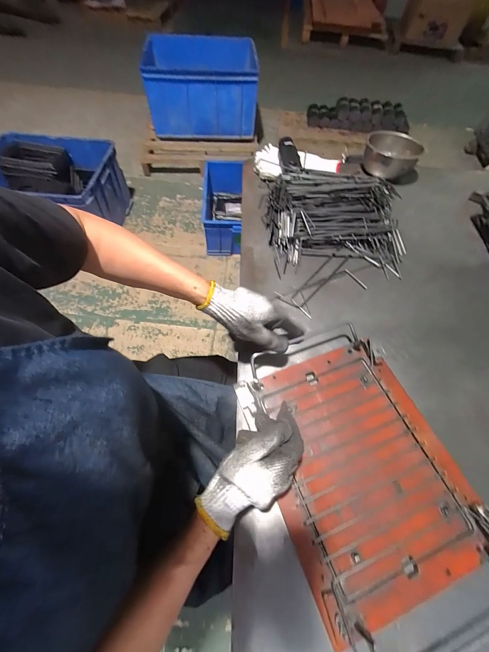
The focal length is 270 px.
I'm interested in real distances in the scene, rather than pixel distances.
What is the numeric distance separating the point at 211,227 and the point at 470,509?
1348 millimetres

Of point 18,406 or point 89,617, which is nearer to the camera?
point 18,406

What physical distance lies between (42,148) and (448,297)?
1942 mm

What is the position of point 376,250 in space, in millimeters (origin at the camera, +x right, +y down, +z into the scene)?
(276, -157, 564)

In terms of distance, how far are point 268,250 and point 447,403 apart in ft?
1.38

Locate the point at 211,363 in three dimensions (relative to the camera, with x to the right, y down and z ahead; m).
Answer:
(-0.071, 0.079, 0.573)

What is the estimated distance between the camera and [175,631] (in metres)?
0.77

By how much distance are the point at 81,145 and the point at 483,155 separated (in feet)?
8.40

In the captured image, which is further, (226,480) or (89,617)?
(226,480)

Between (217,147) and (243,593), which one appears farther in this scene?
(217,147)

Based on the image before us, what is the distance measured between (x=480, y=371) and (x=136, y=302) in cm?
131.9

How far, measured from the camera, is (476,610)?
0.31 meters

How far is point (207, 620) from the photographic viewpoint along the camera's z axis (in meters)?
0.78

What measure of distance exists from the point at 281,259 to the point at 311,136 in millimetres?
1838

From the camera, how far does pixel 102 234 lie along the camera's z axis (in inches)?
13.88

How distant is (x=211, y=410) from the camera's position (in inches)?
21.03

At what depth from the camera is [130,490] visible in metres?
0.24

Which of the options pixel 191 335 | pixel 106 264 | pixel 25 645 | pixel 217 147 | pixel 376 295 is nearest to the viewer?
pixel 25 645

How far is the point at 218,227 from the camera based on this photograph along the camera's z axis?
1.36m

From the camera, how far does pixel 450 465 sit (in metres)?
0.36

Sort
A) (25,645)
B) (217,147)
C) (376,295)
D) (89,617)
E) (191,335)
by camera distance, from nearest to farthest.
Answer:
(25,645) < (89,617) < (376,295) < (191,335) < (217,147)

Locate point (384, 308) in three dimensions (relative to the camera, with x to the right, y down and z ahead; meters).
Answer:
(0.264, -0.034, 0.508)

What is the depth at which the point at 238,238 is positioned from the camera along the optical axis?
1.40 metres
